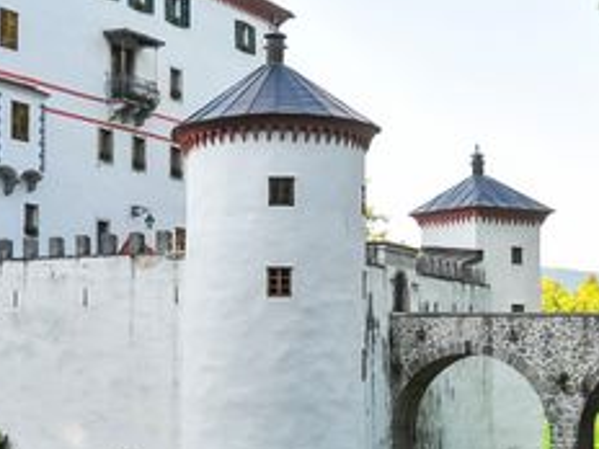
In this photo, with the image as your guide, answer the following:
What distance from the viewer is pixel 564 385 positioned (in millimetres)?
28191

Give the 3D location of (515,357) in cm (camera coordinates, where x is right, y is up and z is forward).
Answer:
(434, -270, 2873)

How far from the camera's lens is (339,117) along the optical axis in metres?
26.0

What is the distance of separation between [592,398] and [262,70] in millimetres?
9182

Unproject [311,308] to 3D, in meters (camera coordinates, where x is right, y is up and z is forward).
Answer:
(0.20, -1.54, 25.73)

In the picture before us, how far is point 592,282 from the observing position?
80667 millimetres

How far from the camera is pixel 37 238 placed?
3214 cm

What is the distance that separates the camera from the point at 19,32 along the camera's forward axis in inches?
1254

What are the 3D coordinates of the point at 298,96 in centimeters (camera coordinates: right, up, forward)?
(-4, 237, 2621)

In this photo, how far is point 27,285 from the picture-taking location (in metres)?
29.3

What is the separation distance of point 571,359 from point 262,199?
7230 millimetres

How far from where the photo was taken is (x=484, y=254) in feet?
117

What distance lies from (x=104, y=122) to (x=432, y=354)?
10.5 m

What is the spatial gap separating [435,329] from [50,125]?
10.2 metres

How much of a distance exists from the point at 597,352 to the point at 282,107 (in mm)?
8065

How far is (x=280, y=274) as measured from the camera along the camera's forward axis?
2578 cm

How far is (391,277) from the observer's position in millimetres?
31050
